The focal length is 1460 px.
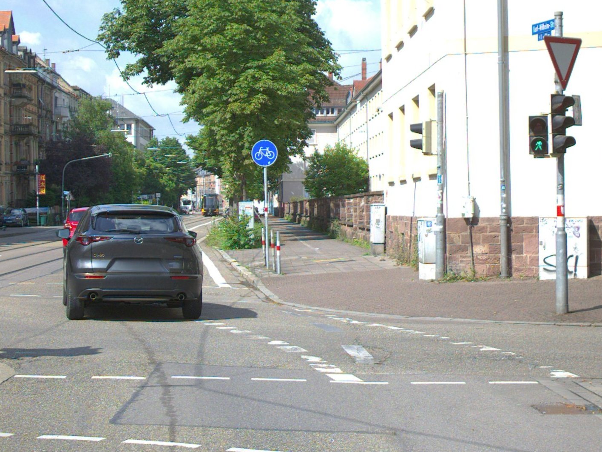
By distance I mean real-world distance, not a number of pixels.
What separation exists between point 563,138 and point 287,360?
6980 mm

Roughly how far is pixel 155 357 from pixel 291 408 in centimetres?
352

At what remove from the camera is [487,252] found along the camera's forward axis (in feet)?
81.8

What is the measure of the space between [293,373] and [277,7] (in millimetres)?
41505

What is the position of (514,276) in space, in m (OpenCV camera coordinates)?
(3.62, 0.85, 24.74)

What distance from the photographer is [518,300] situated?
22.2m

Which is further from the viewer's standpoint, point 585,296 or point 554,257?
point 554,257

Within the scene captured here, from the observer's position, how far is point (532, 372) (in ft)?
44.8

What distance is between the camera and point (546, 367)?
14101mm

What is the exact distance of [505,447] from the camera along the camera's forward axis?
967 cm

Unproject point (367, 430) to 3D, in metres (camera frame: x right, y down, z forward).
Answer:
(0.47, 1.44, 10.36)

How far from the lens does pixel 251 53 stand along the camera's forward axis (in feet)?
175

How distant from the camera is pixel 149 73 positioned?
220ft

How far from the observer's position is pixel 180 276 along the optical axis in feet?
60.4

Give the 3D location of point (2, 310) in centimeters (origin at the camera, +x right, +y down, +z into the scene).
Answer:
(-426, 119, 2068)

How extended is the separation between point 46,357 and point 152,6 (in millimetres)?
49248

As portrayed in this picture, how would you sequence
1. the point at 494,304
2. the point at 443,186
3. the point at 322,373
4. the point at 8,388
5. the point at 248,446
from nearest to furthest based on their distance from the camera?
the point at 248,446 < the point at 8,388 < the point at 322,373 < the point at 494,304 < the point at 443,186

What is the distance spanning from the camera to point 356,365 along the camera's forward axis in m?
14.3

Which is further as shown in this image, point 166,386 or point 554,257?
point 554,257

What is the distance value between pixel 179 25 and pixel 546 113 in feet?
129

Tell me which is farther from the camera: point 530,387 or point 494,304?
point 494,304

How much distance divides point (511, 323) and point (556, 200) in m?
5.28

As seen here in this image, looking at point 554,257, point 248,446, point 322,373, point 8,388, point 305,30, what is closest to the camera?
point 248,446
